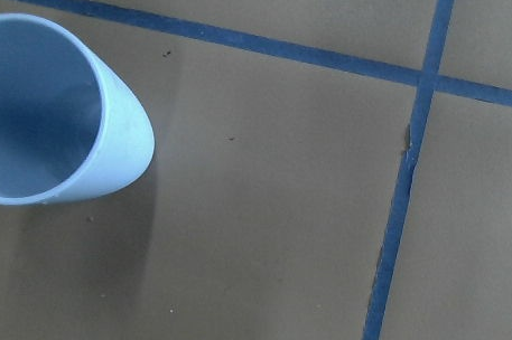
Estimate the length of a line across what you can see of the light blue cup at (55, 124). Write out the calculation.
Real size ≈ 7.3 cm
Opposite edges: (55, 24), (55, 202)
Size in pixels = 202 − 24 = 178 px
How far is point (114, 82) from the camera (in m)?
0.231
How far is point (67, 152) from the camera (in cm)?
30.1
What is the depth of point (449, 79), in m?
0.317
